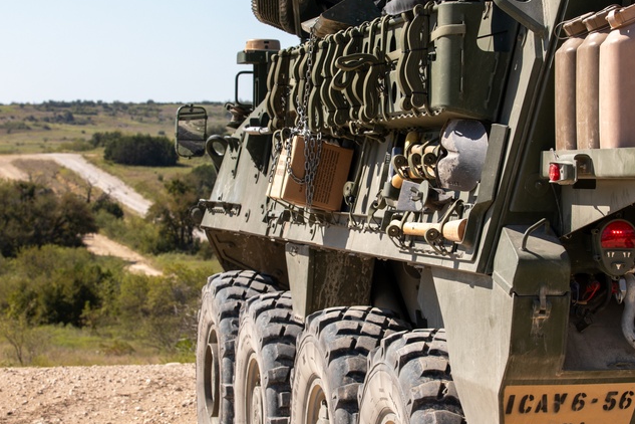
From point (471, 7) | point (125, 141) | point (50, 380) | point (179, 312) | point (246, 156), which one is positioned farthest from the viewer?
point (125, 141)

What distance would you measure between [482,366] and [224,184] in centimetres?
512

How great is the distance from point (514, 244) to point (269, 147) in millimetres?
4161

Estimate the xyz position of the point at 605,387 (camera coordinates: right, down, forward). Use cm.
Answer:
(99, 60, 444)

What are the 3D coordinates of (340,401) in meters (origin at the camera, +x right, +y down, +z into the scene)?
(0.11, 0.87, 5.91)

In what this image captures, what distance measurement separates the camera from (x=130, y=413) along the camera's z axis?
11.0 meters

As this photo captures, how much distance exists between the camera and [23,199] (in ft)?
135

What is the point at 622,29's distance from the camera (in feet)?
13.2

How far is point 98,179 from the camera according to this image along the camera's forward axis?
64704 millimetres

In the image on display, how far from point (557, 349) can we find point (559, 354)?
18 millimetres

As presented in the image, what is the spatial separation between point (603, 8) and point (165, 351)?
1560 centimetres

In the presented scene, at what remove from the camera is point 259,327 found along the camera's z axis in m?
7.66

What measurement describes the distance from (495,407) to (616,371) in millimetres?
434

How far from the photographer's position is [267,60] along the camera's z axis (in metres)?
9.13

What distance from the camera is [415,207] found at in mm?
5292

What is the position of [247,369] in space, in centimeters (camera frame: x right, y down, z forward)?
(-44, 98, 808)

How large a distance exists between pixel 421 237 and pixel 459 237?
0.49 meters

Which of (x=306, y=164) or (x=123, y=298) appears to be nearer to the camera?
(x=306, y=164)

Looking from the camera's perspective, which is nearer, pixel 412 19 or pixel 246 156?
pixel 412 19

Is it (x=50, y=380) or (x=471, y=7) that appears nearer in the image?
(x=471, y=7)

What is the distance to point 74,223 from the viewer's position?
4182 cm

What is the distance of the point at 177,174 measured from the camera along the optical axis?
2517 inches

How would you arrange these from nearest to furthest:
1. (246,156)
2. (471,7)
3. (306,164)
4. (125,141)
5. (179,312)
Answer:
1. (471,7)
2. (306,164)
3. (246,156)
4. (179,312)
5. (125,141)
